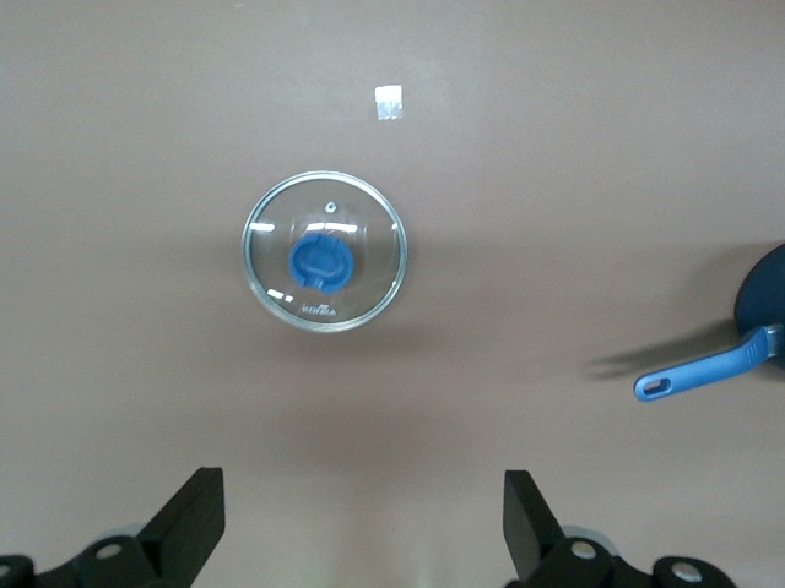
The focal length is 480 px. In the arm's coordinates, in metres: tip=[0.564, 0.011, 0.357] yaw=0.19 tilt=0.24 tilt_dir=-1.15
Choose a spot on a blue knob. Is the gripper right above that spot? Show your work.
Blue knob: pixel (320, 257)
Where the gripper would land: (366, 250)
Offset right in the image ~ -0.044 m
Offset up in the image ~ 0.004 m
Image right, in the arm's axes = (cos(yaw), sin(yaw)) = (cos(0.19), sin(0.19)) = (0.982, 0.189)
Image up, in the arm's axes = (-sin(yaw), cos(yaw)) = (-0.189, 0.982)
Move = offset right * image right + offset up * image up = -0.044 * (0.982, 0.189) + 0.004 * (-0.189, 0.982) = (-0.044, -0.004) m
Goal = tip + move = (0.564, 0.011) + (-0.044, -0.004) = (0.520, 0.007) m
Distance to move = sqrt((-0.044)**2 + (-0.004)**2) = 0.044 m
Lined up (within 0.02 m)? 0.044 >= 0.02, so no
